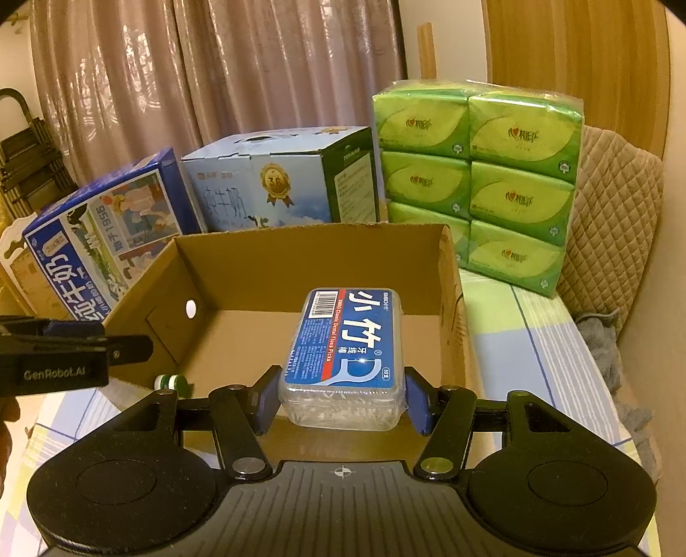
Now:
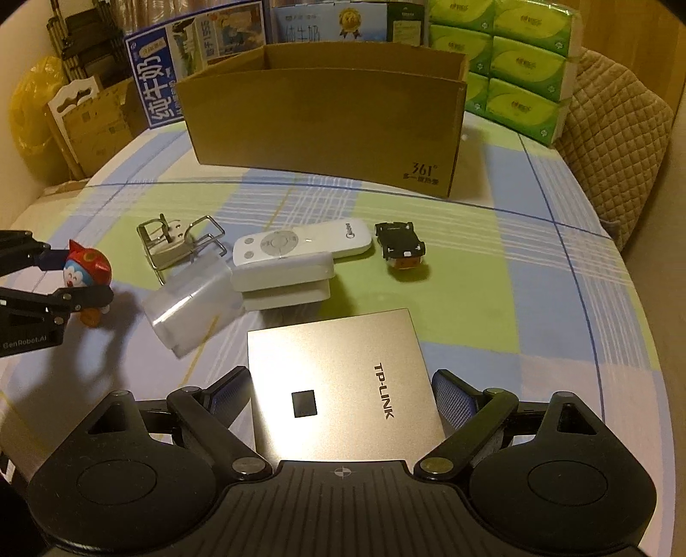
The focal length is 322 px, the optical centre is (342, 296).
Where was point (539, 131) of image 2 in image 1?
[538, 282]
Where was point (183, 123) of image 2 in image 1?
hidden
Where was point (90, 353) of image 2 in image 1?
out of view
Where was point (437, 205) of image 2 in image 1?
hidden
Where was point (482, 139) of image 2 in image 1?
[474, 328]
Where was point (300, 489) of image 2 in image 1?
on the gripper
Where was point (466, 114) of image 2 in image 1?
hidden
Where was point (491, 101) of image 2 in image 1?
[474, 251]
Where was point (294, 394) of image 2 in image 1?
out of view
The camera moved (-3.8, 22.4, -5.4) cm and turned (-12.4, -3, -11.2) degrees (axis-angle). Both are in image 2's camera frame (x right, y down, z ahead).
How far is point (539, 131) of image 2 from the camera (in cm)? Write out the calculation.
Same point in image 1: (538, 282)
Lens distortion: too large to triangulate
Estimated depth ≈ 39.8 cm
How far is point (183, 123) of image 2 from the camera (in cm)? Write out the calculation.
Same point in image 1: hidden, so can't triangulate
Estimated depth ≈ 50.7 cm
